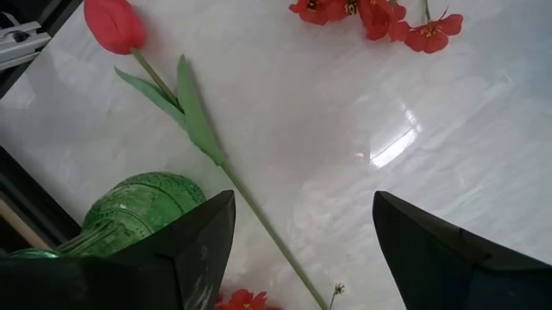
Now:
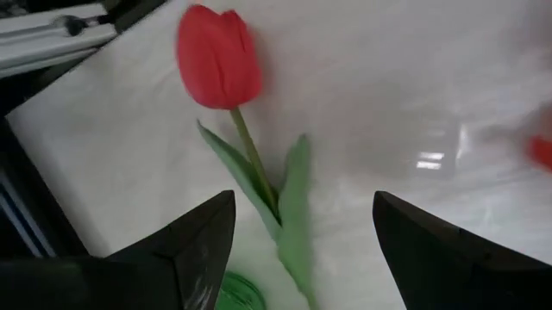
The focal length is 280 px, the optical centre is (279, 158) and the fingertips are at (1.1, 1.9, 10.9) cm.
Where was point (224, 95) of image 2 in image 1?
[121, 36]
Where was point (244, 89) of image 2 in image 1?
[131, 30]
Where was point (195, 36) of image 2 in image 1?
[95, 9]
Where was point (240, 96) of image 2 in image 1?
[130, 34]
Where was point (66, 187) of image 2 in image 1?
[42, 170]
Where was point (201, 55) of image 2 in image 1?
[101, 19]
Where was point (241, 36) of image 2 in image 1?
[123, 4]
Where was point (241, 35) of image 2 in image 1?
[123, 3]
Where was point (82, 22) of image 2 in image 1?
[25, 33]
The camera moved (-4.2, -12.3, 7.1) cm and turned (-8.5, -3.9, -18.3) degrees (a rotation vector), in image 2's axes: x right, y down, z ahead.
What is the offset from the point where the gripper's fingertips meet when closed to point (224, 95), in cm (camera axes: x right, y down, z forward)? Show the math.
In image 1: (121, 36)
Lens distortion: small
With the camera's turn undone = (121, 36) rotated by (8.5, 3.9, 18.3) degrees = (187, -57)
Shift in y = -57 - 95 = -152 px
Pixels from centre = -57 - 158 = -215 px
Depth = (focal length * move down - pixels from centre * move ahead) / shift = (280 * (-12.3) - (-215) * 7.1) / (-152) = (-3444 - (-1526.5)) / (-152) = -1917.5 / (-152) = 12.6 cm
Right of the camera = (x - centre x) * depth / focal length = (224 - 279) * 12.6 / 280 = -2.5 cm
Down from the camera = (y - centre y) * depth / focal length = (95 - 158) * 12.6 / 280 = -2.8 cm
Offset = (right, down, depth) - fingertips = (-2.5, -2.8, 12.6) - (1.1, 1.9, 10.9) = (-3.6, -4.7, 1.7) cm
Would closing now pinch that exact spot? no
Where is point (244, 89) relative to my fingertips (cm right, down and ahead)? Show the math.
In image 1: (131, 30)
Lens distortion: small
With the camera's turn undone = (131, 30) rotated by (8.5, 3.9, 18.3) degrees = (198, -60)
Shift in y = -60 - 89 = -149 px
Pixels from centre = -60 - 158 = -218 px
Depth = (focal length * move down - pixels from centre * move ahead) / shift = (280 * (-12.3) - (-218) * 7.1) / (-149) = (-3444 - (-1547.8)) / (-149) = -1896.2 / (-149) = 12.7 cm
Right of the camera = (x - centre x) * depth / focal length = (244 - 279) * 12.7 / 280 = -1.6 cm
Down from the camera = (y - centre y) * depth / focal length = (89 - 158) * 12.7 / 280 = -3.1 cm
Offset = (right, down, depth) - fingertips = (-1.6, -3.1, 12.7) - (1.1, 1.9, 10.9) = (-2.7, -5.0, 1.8) cm
Would closing now pinch that exact spot? no
